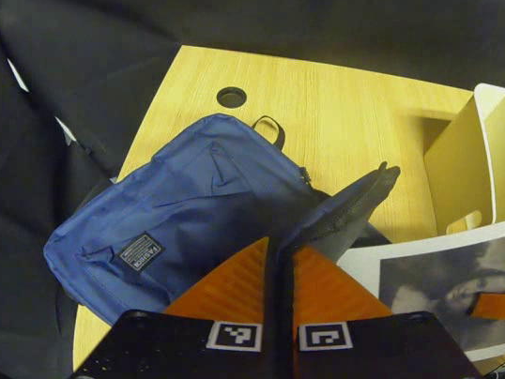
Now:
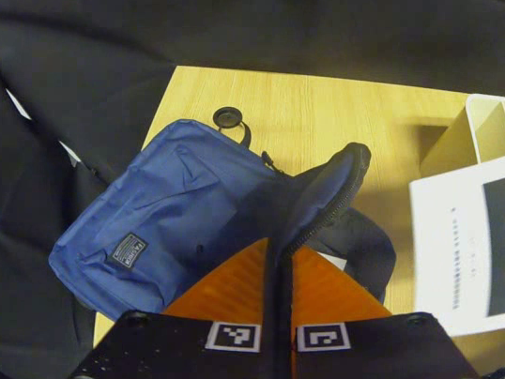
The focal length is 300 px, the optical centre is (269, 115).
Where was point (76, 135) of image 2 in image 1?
[73, 112]
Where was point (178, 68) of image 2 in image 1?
[184, 47]
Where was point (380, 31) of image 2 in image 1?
[391, 19]
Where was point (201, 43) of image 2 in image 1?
[210, 22]
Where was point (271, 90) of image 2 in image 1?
[277, 74]
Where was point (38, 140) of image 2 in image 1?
[34, 114]
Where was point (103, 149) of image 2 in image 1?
[100, 128]
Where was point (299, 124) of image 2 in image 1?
[304, 109]
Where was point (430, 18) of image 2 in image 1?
[440, 9]
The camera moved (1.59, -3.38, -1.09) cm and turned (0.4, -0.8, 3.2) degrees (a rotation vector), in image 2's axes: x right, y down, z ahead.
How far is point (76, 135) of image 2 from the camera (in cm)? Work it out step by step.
In image 1: (73, 112)
Lens distortion: too large to triangulate
Estimated depth ~ 65.4 cm
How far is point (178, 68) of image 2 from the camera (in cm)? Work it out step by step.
In image 1: (184, 47)
Lens distortion: too large to triangulate
Estimated depth ~ 66.3 cm
